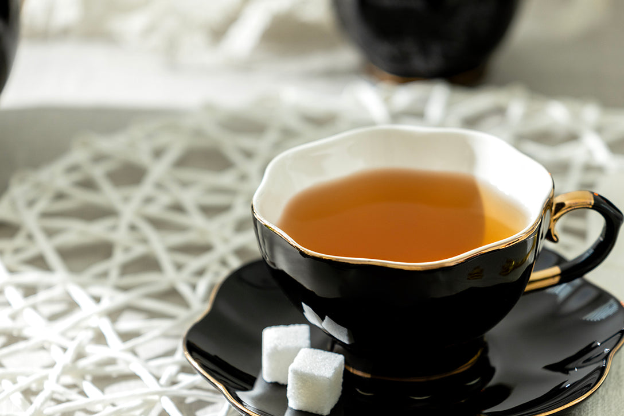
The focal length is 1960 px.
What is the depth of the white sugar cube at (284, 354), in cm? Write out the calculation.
Opposite edges: (285, 325), (285, 384)
Actual size ≈ 2.1 cm
Size in the image = 384 - 325 = 59 px
Depth = focal length * actual size / size in the image = 1960 * 2.1 / 59 = 69.8 cm
